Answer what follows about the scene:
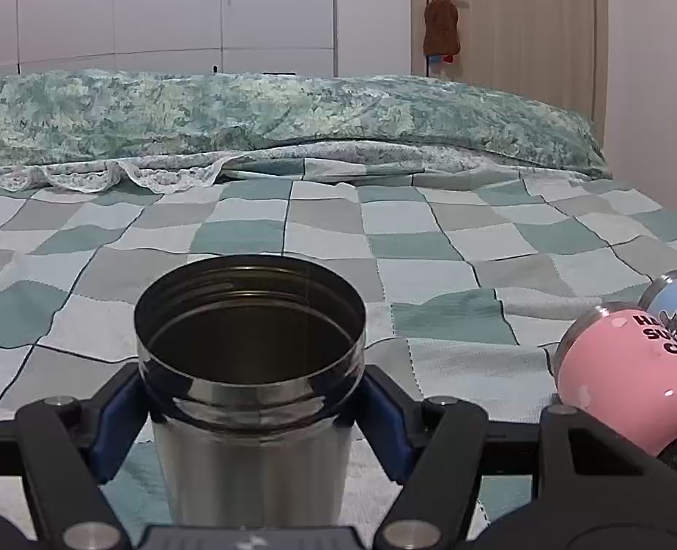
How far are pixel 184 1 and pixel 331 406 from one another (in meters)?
2.146

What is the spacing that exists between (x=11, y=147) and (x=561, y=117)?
1.141m

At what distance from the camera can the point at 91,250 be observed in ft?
1.893

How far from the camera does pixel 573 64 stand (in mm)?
2150

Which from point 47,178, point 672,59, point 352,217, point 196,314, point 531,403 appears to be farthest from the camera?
point 672,59

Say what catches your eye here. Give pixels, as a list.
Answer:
- steel cup [251,377]

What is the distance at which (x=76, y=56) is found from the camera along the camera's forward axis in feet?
6.226

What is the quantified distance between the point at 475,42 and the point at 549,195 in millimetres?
1493

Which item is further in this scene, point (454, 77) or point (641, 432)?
point (454, 77)

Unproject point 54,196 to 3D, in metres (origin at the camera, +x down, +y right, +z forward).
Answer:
(-0.120, -0.438, 0.763)

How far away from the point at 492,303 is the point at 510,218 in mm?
304

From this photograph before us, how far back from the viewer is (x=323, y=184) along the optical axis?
884 mm

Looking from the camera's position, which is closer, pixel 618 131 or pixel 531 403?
pixel 531 403

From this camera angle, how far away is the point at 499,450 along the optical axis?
10.0cm

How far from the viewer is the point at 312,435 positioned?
12.2 centimetres

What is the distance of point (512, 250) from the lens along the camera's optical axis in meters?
0.635

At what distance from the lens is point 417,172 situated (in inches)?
35.96

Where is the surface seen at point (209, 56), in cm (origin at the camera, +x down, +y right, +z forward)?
(-85.2, -48.8, 197.4)
